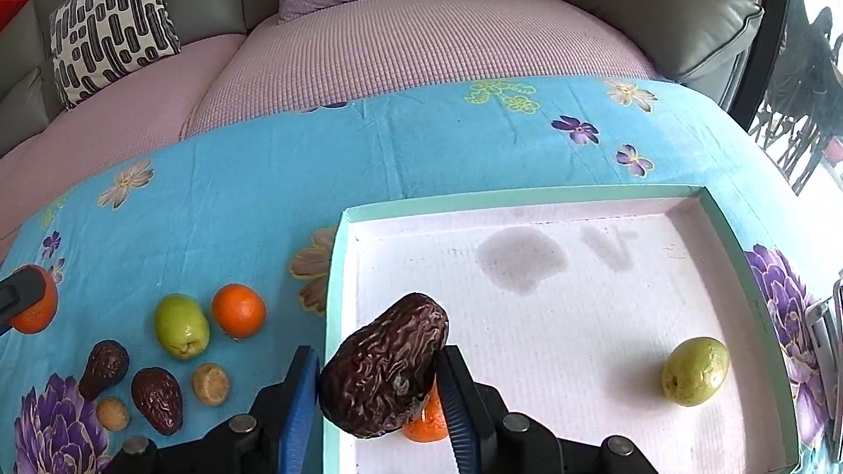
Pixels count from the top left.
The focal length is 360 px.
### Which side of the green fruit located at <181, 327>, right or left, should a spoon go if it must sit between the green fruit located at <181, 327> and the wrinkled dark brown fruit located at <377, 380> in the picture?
right

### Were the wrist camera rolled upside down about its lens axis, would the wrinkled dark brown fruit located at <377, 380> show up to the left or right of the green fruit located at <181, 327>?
left

